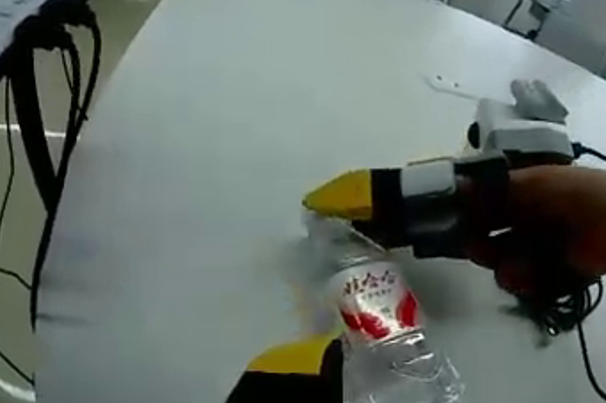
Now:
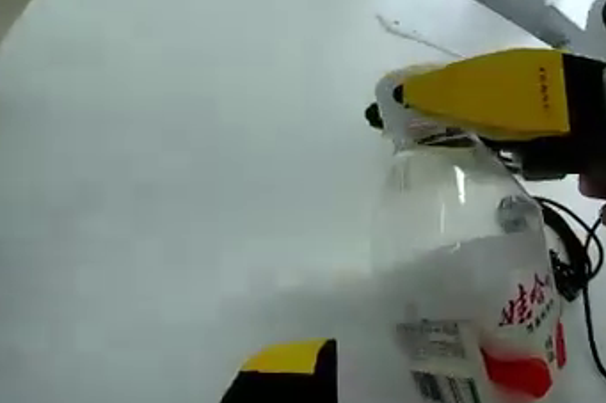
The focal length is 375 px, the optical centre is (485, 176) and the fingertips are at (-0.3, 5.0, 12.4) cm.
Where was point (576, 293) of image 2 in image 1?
[569, 328]
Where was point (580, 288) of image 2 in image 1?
[575, 323]
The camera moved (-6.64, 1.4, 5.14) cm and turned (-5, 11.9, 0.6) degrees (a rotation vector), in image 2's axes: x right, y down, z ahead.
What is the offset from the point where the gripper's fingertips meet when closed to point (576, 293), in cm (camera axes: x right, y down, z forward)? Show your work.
Match in image 1: (569, 328)
Lens distortion: large, but it mostly cancels out here
Without the rotation = (569, 328) rotated by (5, -11.9, -0.6) degrees = (490, 287)
Parallax in x = 490 - 576 = -86 px
Pixels from centre = 490 - 485 = 5 px
Depth = (focal length * move right - pixels from centre * move ahead) / parallax = (375 * (-6.64) - 5 * 5.14) / (-86) = (-2490 - 25.7) / (-86) = -2515.7 / (-86) = 29.3 cm
Right of the camera ≈ 7.6 cm
Down from the camera ≈ 9.7 cm
From the fingertips = (right, down, depth) - fingertips = (7.6, 9.7, 29.3) - (-0.3, 5.0, 12.4) = (7.9, 4.7, 16.9) cm
Between the fingers? no
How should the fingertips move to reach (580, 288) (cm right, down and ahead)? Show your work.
Match in image 1: (575, 323)
Lens distortion: large, but it mostly cancels out here
Without the rotation = (575, 323) rotated by (5, -11.9, -0.6) degrees = (495, 282)
Parallax in x = 495 - 580 = -85 px
Pixels from centre = 495 - 485 = 10 px
Depth = (focal length * move right - pixels from centre * move ahead) / parallax = (375 * (-6.64) - 10 * 5.14) / (-85) = (-2490 - 51.4) / (-85) = -2541.4 / (-85) = 29.9 cm
Right of the camera ≈ 8.0 cm
Down from the camera ≈ 9.4 cm
From the fingertips = (right, down, depth) - fingertips = (8.0, 9.4, 29.9) - (-0.3, 5.0, 12.4) = (8.3, 4.4, 17.5) cm
Between the fingers? no
